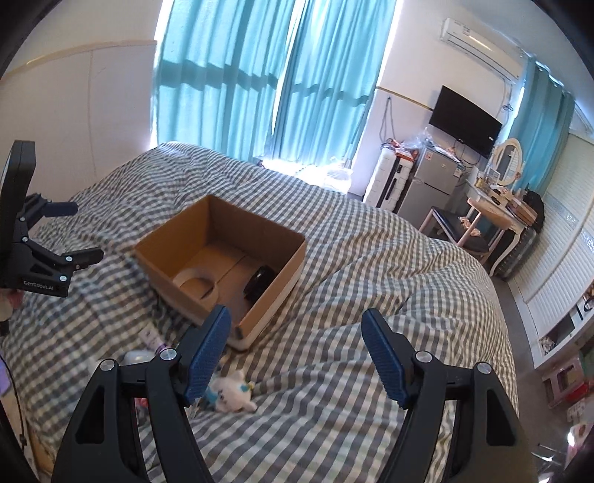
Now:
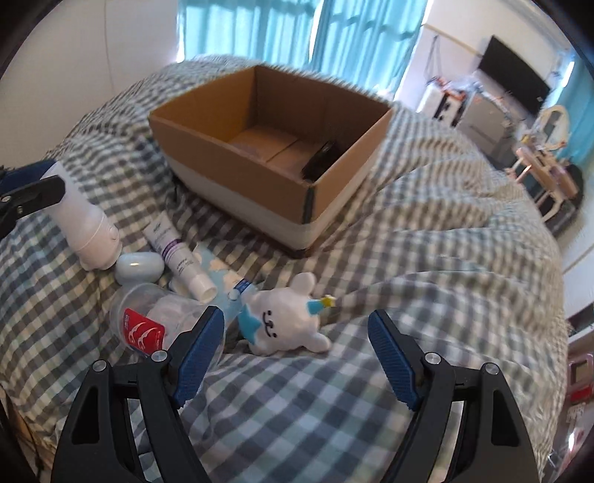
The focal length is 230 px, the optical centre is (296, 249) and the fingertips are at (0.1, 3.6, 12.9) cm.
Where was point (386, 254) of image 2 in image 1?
[300, 350]
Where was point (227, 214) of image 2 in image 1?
[194, 322]
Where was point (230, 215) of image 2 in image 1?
[197, 324]
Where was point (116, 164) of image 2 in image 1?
[113, 281]
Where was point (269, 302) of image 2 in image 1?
[220, 385]
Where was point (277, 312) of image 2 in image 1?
[224, 390]
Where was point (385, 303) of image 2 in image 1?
[293, 383]
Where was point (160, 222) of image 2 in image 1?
[150, 329]
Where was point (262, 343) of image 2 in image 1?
[220, 406]
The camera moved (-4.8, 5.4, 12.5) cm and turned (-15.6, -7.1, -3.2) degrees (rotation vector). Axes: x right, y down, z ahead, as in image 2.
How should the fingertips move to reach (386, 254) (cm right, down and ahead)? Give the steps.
In image 1: (300, 350)
Lens distortion: too large to triangulate
Estimated depth: about 21.1 cm
Right of the camera: about 8.7 cm
Down from the camera: about 0.5 cm
From the fingertips = (right, down, depth) - fingertips = (8.7, 0.5, 21.1) - (0.1, 3.6, 12.9) = (8.6, -3.1, 8.2) cm
Would closing now pinch that exact spot? no
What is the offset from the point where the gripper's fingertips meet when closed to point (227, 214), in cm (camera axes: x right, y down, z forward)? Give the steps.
In image 1: (194, 322)
Lens distortion: too large to triangulate
Estimated depth: about 24.9 cm
Right of the camera: about -7.8 cm
Down from the camera: about -3.9 cm
From the fingertips = (right, down, depth) - fingertips = (-7.8, -3.9, 24.9) - (0.1, 3.6, 12.9) = (-7.9, -7.5, 12.0) cm
Would closing now pinch that exact spot? no
